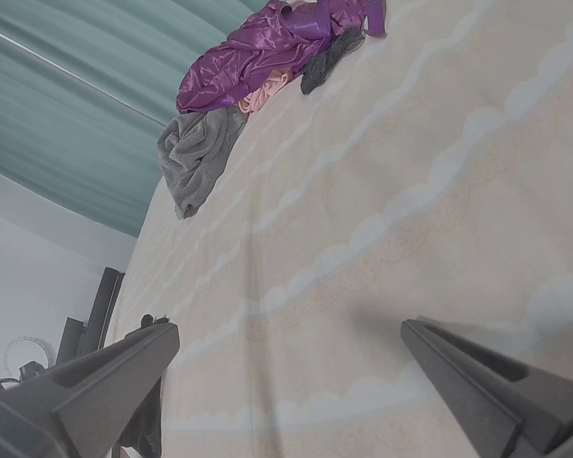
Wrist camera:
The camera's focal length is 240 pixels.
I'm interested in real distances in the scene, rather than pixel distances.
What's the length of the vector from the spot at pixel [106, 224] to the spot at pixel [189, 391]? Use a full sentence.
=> The distance of the spot at pixel [106, 224] from the spot at pixel [189, 391] is about 295.1 cm.
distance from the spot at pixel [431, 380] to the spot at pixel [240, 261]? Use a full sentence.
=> distance from the spot at pixel [431, 380] to the spot at pixel [240, 261] is roughly 18.6 cm
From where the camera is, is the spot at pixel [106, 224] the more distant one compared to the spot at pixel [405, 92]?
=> Yes.
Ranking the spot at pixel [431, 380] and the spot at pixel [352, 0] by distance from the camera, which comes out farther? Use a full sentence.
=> Between the spot at pixel [431, 380] and the spot at pixel [352, 0], the object deeper in the scene is the spot at pixel [352, 0].
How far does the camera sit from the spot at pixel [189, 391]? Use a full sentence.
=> From the lens, the spot at pixel [189, 391] is about 22.1 cm away.
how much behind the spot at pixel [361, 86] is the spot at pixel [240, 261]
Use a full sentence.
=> Compared with the spot at pixel [361, 86], the spot at pixel [240, 261] is farther from the lens by 5.3 cm.
